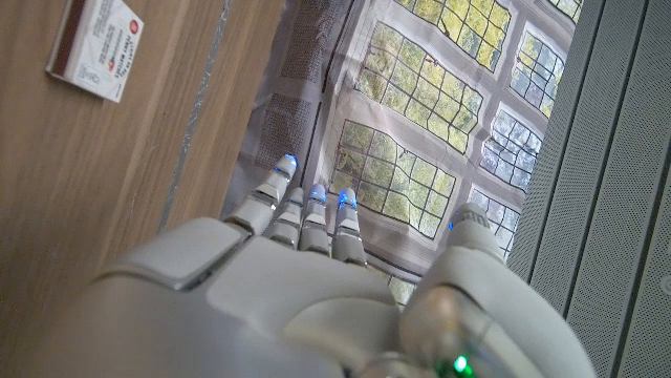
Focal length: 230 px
How far does the camera sit from the spot at (410, 104), in inches? Digits only.
Answer: 22.1
how far is it the spot at (521, 108) to the spot at (578, 278)
Measure in inches. Digits only.
Answer: 37.5
Would the spot at (546, 19) be more than 60 in from the camera in this shot? Reply YES or NO.
Answer: NO.
For this image, is the camera closer to the spot at (86, 64) or not, when compared with the spot at (578, 278)? Reply YES or NO.
Answer: YES.
Which is at a greater distance from the camera, the spot at (521, 108) or the spot at (273, 101)?
Answer: spot at (521, 108)
Tell me the distance from the viewpoint to the spot at (306, 138). Measure in inches. Digits only.
Answer: 21.0
Give me the direct distance from the spot at (273, 101) to the spot at (306, 138). Measure in inches. Digits only.
Answer: 4.4
